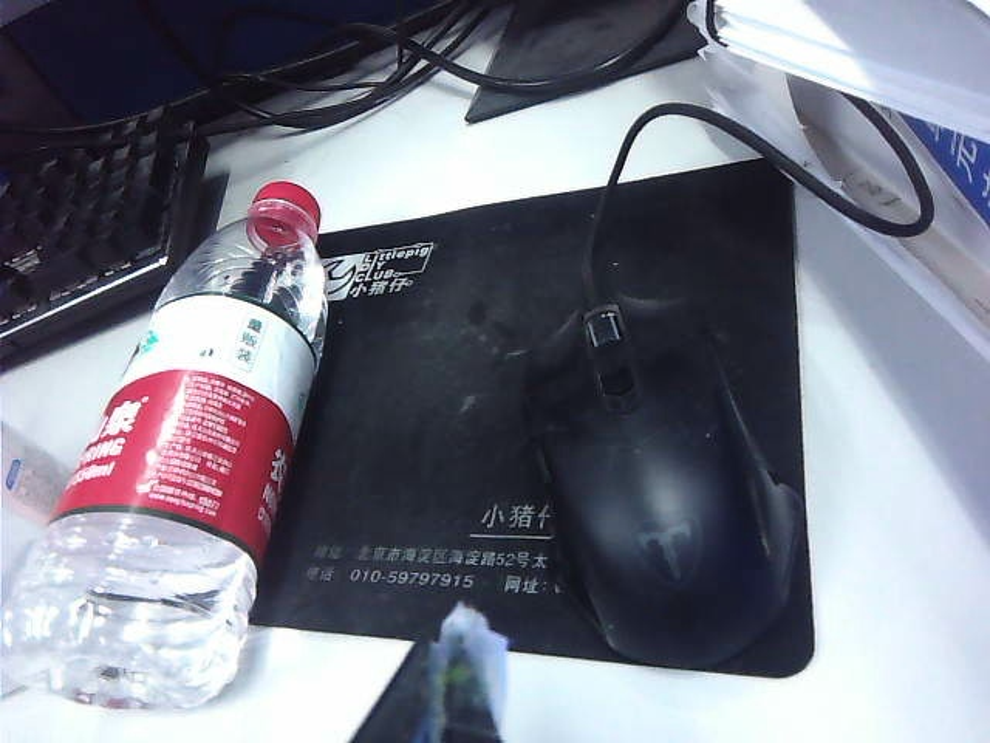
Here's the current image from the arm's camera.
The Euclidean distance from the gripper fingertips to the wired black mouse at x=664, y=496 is 0.088 metres.
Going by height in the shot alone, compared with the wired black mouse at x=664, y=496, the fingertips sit lower.
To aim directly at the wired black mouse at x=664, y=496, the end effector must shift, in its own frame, down.
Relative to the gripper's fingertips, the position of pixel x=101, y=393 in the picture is higher.
